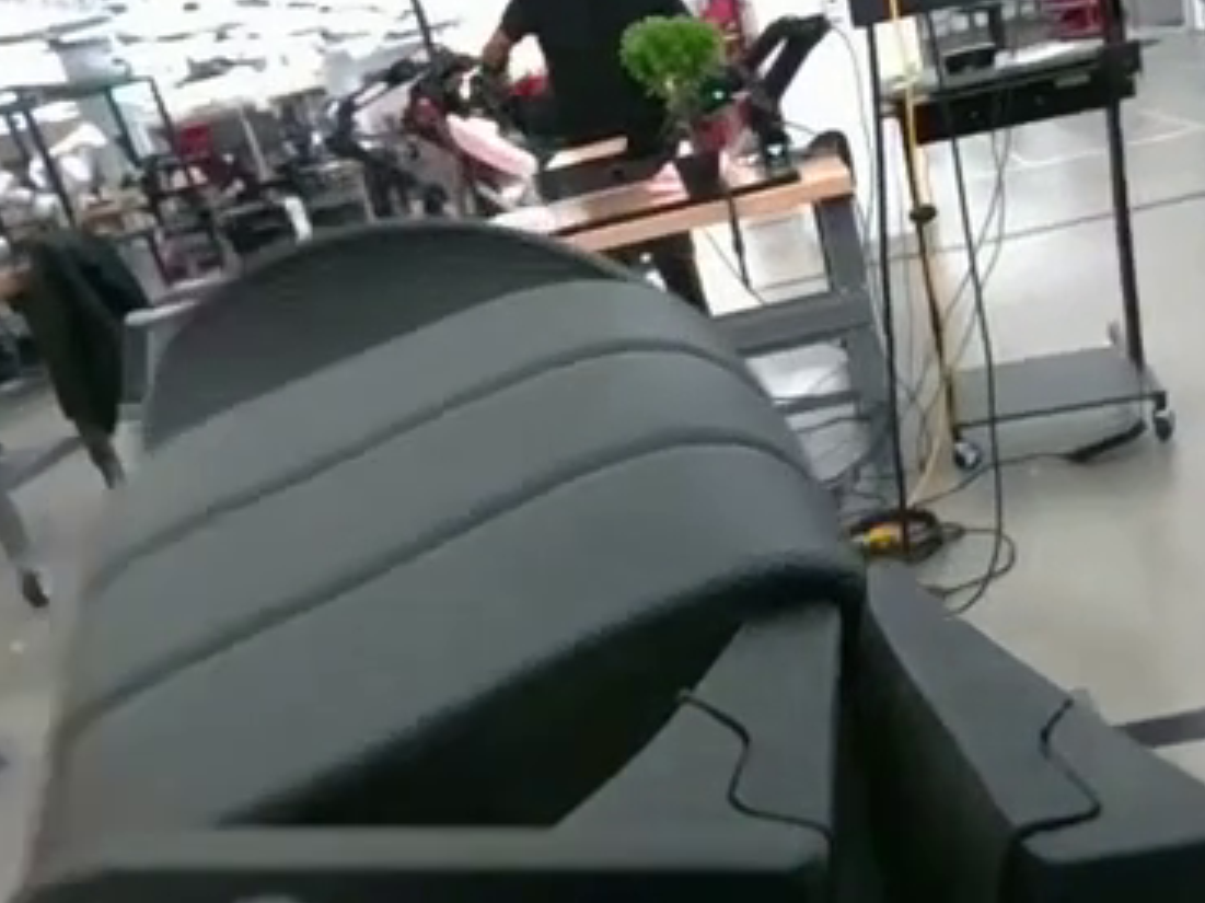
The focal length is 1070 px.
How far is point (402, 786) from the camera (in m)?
0.097
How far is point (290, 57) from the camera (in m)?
5.037
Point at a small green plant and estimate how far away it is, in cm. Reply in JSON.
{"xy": [671, 44], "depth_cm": 240.3}
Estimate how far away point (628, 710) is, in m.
0.098
